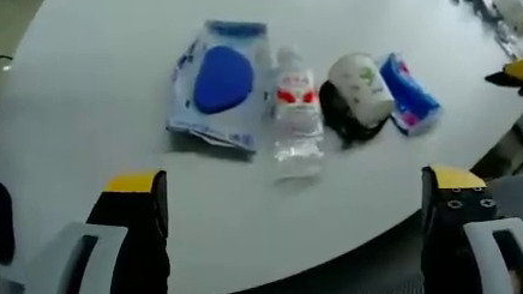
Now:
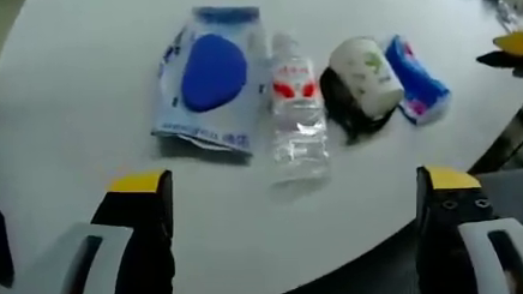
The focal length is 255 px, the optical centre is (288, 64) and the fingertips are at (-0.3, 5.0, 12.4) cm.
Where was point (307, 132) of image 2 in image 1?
[305, 134]
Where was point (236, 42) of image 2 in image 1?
[245, 54]
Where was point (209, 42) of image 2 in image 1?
[220, 53]
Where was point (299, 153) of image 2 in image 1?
[297, 153]
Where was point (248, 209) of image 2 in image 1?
[249, 200]
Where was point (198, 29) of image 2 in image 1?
[210, 41]
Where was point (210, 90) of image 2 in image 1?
[220, 95]
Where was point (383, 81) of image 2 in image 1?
[375, 92]
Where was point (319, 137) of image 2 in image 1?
[316, 139]
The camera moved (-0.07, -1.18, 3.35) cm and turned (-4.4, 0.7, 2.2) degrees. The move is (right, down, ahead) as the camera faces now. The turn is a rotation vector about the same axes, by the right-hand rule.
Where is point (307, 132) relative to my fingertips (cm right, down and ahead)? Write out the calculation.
In image 1: (305, 134)
Lens distortion: small
With the camera's turn undone = (305, 134) rotated by (4.4, -0.7, -2.2) degrees = (304, 113)
Parallax in y = 113 - 132 = -19 px
Pixels from centre = 113 - 64 = 49 px
Depth = (focal length * move down - pixels from centre * move ahead) / parallax = (255 * (-1.18) - 49 * 3.35) / (-19) = (-300.9 - 164.15) / (-19) = -465.05 / (-19) = 24.5 cm
Right of the camera ≈ 1.9 cm
Down from the camera ≈ 6.7 cm
From the fingertips = (right, down, depth) - fingertips = (1.9, 6.7, 24.5) - (-0.3, 5.0, 12.4) = (2.2, 1.7, 12.1) cm
Is that point where the fingertips would close? no
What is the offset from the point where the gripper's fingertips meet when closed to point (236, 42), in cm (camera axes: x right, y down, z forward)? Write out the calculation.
In image 1: (245, 54)
Lens distortion: small
With the camera's turn undone = (245, 54) rotated by (4.4, -0.7, -2.2) degrees = (241, 36)
Parallax in y = 36 - 42 = -6 px, too small to triangulate
Depth ≈ 33.3 cm
Right of the camera = (x - centre x) * depth / focal length = (236 - 288) * 33.3 / 255 = -6.8 cm
Down from the camera = (y - centre y) * depth / focal length = (42 - 64) * 33.3 / 255 = -2.9 cm
From the fingertips = (right, down, depth) - fingertips = (-6.8, -2.9, 33.3) - (-0.3, 5.0, 12.4) = (-6.5, -7.9, 20.9) cm
Is that point where the fingertips would close? no
